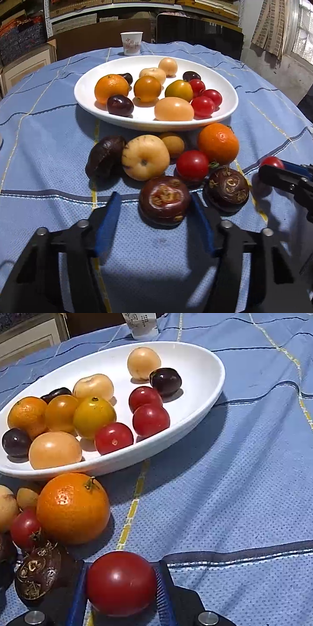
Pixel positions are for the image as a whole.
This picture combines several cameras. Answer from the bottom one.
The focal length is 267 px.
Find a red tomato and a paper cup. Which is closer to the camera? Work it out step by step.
Red tomato: at (122, 583), depth ≈ 10.8 cm
Paper cup: at (139, 317), depth ≈ 40.9 cm
Comparison: 10.8 < 40.9
Answer: red tomato
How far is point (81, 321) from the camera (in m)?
1.143
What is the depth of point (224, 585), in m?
0.125
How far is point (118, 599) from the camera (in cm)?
10.7
